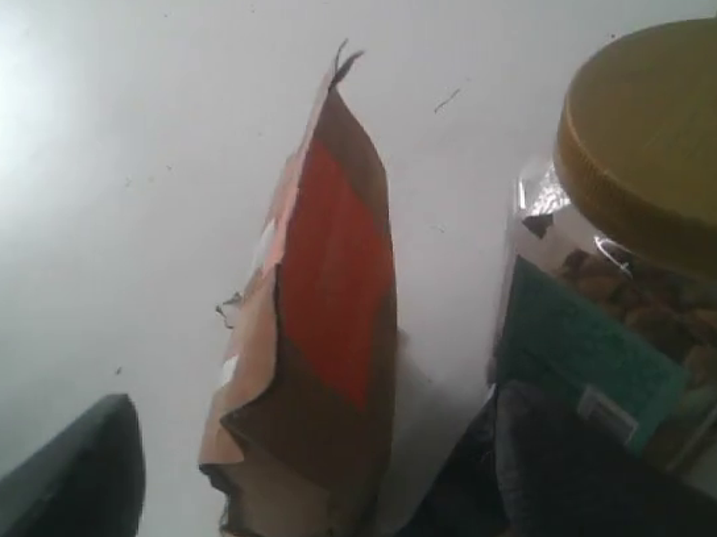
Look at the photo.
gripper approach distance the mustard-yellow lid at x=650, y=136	3.0 in.
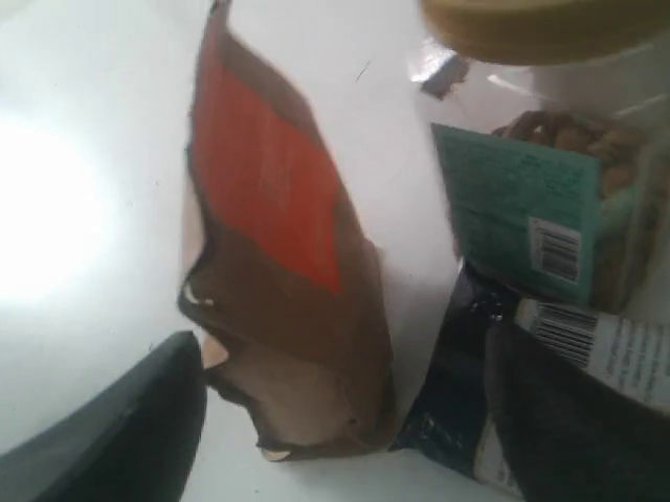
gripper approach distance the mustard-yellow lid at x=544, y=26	2.0 in.
